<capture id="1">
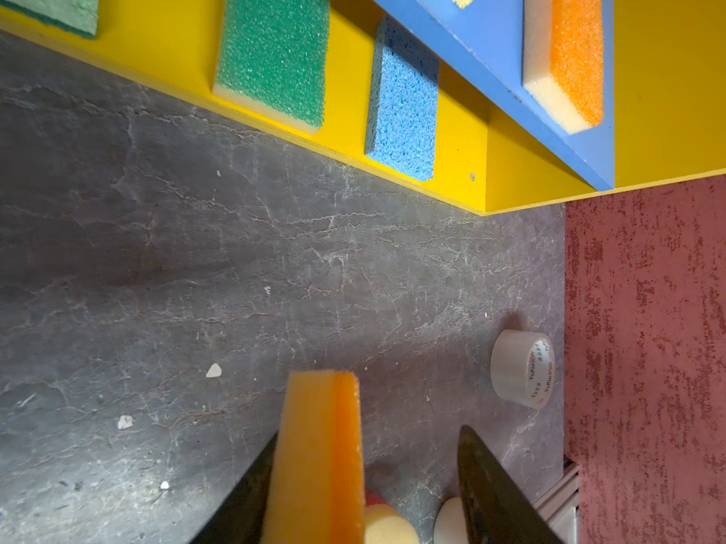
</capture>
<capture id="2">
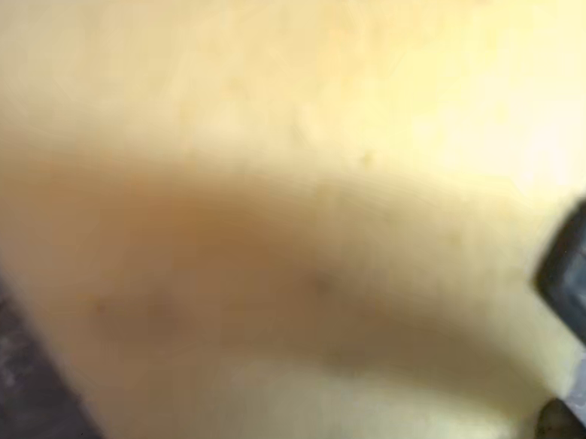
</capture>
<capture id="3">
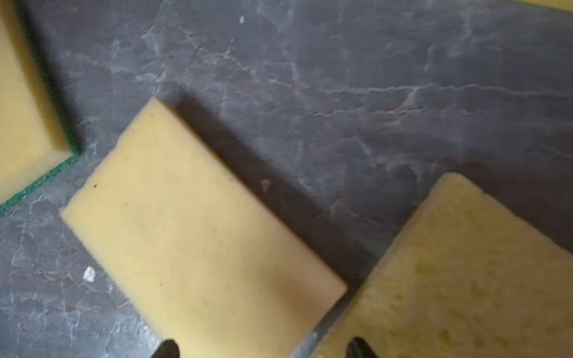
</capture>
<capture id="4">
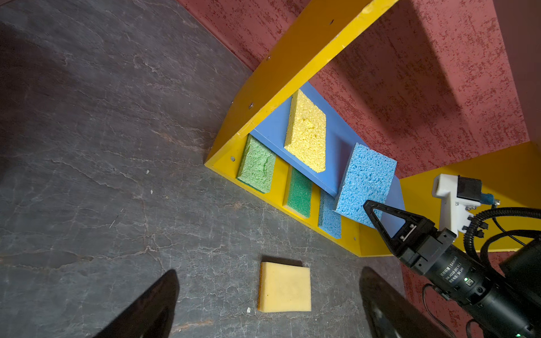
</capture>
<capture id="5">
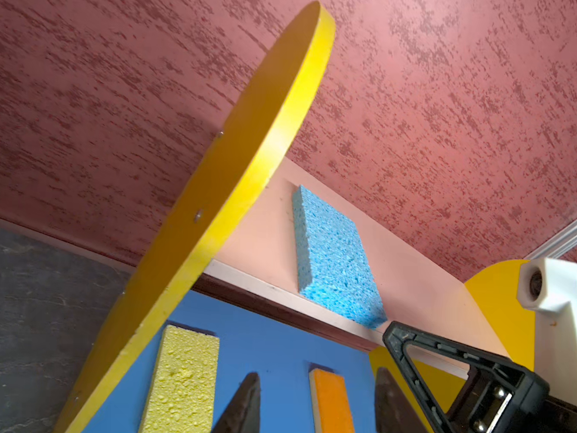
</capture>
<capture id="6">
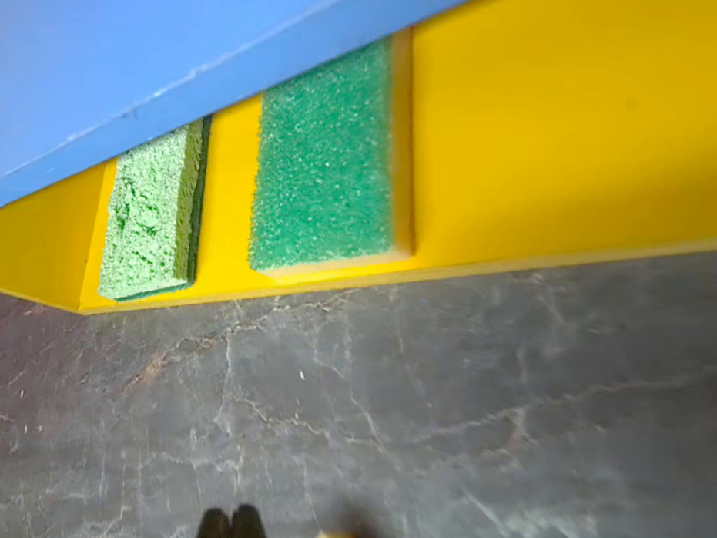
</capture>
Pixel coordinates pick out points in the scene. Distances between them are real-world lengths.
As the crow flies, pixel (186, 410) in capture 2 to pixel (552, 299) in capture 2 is 0.050 metres.
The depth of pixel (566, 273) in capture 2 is 0.066 metres.
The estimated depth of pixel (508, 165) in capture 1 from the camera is 0.362 metres.
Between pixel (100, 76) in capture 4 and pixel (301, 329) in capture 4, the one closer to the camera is pixel (100, 76) in capture 4.
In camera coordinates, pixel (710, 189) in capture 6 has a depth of 0.178 metres.
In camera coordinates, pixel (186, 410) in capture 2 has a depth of 0.071 metres.
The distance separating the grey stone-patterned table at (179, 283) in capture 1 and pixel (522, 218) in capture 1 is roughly 0.462 metres.
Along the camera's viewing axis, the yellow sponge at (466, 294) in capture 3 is 0.130 metres out.
